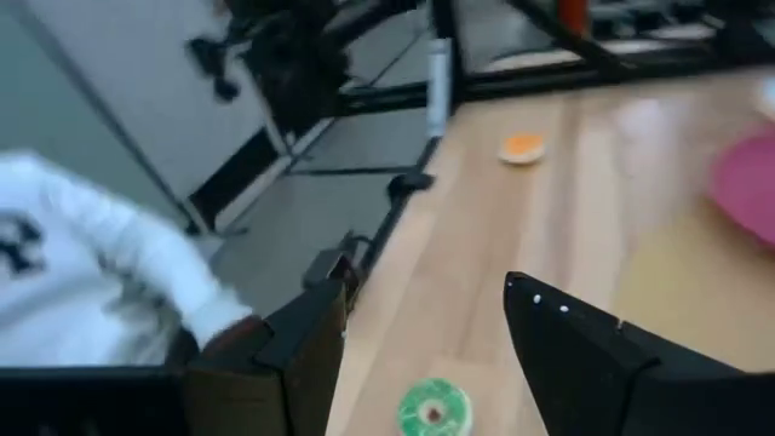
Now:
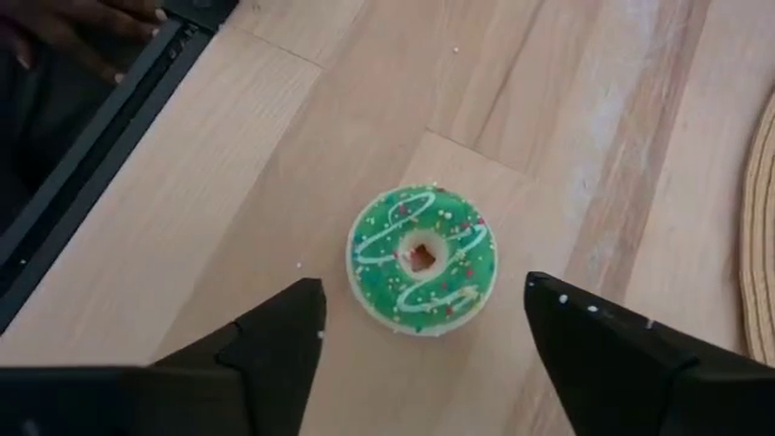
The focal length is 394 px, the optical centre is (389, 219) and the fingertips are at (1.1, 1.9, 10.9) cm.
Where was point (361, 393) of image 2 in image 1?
out of view
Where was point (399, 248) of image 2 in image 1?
[420, 411]
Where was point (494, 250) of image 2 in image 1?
[467, 400]
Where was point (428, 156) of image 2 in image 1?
[437, 367]
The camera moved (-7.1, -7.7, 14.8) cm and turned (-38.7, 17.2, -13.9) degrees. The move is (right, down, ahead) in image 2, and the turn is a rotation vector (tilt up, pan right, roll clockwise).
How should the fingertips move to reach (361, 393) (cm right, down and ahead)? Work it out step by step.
In image 1: out of view, so can't triangulate
Depth ≈ 12.0 cm
Right of the camera = (x - centre x) * depth / focal length = (361 - 389) * 12.0 / 394 = -0.9 cm
Down from the camera = (y - centre y) * depth / focal length = (393 - 219) * 12.0 / 394 = 5.3 cm
From the fingertips = (right, down, depth) - fingertips = (-0.9, 5.3, 12.0) - (1.1, 1.9, 10.9) = (-2.0, 3.4, 1.1) cm
Would closing now pinch that exact spot? no
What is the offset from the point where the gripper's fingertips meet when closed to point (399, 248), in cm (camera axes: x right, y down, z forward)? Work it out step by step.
In image 1: (420, 411)
Lens distortion: small
Corrected for the turn = (420, 411) rotated by (38.7, -17.2, 13.9) degrees = (286, 119)
Disparity in y = 119 - 248 = -129 px
Pixels from centre = 119 - 219 = -100 px
Depth = (focal length * move down - pixels from centre * move ahead) / disparity = (394 * (-7.7) - (-100) * 14.8) / (-129) = (-3033.8 - (-1480)) / (-129) = -1553.8 / (-129) = 12.0 cm
Right of the camera = (x - centre x) * depth / focal length = (399 - 389) * 12.0 / 394 = 0.3 cm
Down from the camera = (y - centre y) * depth / focal length = (248 - 219) * 12.0 / 394 = 0.9 cm
From the fingertips = (right, down, depth) - fingertips = (0.3, 0.9, 12.0) - (1.1, 1.9, 10.9) = (-0.8, -1.0, 1.1) cm
Would closing now pinch that exact spot? maybe
